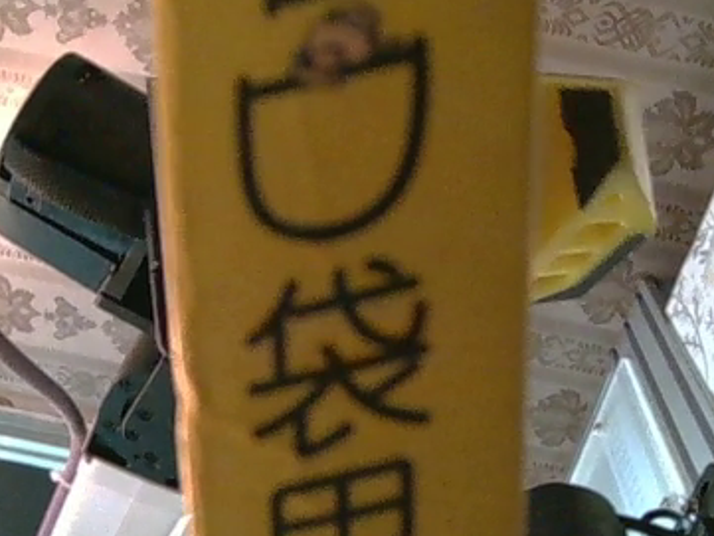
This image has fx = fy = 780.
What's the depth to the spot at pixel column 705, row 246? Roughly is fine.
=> 554 mm
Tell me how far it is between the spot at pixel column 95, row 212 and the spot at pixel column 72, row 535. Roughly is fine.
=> 177 mm
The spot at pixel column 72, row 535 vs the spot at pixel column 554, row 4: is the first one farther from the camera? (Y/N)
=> N
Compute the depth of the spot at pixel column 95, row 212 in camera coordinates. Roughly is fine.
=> 257 mm
